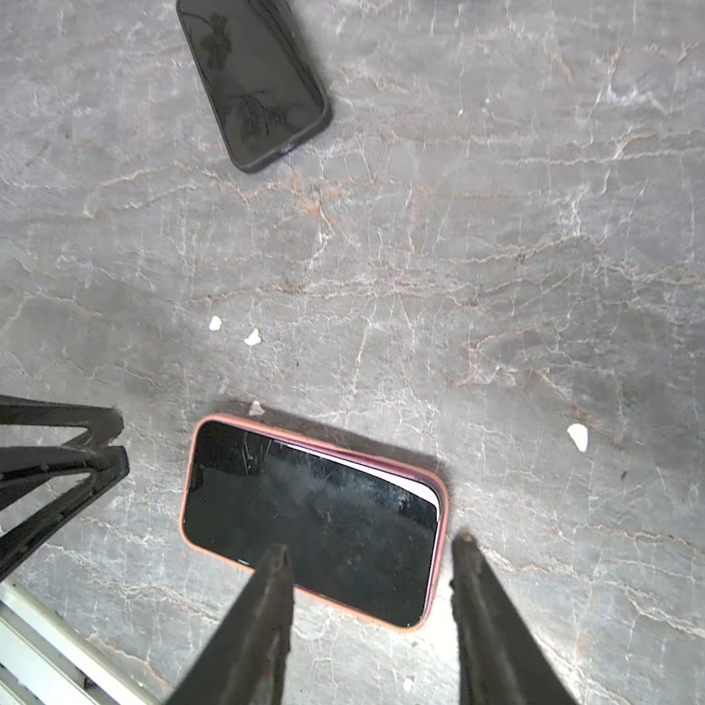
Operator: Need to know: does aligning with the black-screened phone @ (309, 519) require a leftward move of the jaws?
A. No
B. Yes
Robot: B
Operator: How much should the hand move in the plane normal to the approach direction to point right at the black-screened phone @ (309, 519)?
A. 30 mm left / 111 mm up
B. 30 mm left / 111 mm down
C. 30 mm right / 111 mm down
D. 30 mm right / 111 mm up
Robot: B
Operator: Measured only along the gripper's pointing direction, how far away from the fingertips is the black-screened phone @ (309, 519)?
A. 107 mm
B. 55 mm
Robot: A
